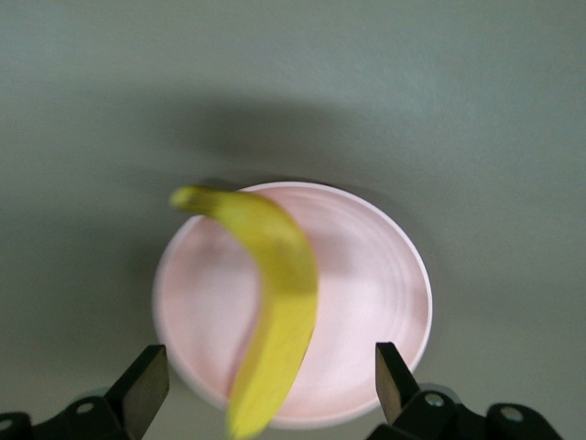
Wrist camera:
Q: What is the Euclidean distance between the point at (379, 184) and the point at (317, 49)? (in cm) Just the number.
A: 9.9
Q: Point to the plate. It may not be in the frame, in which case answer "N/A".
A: (375, 293)
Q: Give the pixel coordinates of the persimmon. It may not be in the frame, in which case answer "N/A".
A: N/A
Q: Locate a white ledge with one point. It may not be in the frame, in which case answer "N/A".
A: N/A
